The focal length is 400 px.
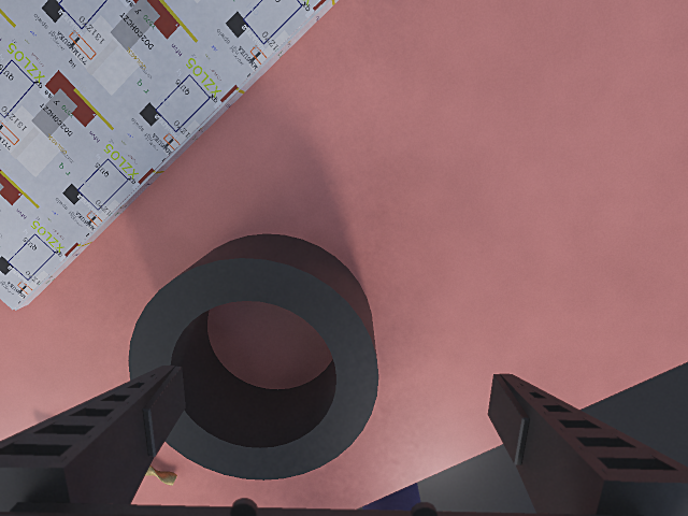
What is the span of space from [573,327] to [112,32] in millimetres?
275

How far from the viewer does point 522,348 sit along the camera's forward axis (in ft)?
0.747

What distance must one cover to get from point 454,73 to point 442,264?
0.312 ft

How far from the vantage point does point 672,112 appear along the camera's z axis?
19.2 cm

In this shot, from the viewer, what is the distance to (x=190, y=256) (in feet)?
0.711

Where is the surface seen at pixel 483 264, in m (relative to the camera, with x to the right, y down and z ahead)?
(0.075, 0.004, 0.215)

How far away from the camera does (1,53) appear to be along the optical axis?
0.182 m

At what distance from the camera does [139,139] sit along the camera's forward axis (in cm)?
19.1

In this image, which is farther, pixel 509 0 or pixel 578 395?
pixel 578 395

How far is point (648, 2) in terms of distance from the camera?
0.180m

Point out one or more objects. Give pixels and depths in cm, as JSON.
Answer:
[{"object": "book", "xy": [113, 109], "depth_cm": 18.7}]

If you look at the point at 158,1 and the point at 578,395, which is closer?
the point at 158,1

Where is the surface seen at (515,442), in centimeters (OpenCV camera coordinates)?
(4.9, 5.3, 11.5)

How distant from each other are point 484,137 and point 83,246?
215mm

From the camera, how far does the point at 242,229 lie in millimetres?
212

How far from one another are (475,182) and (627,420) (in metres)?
1.305

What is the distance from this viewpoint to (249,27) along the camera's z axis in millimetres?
177
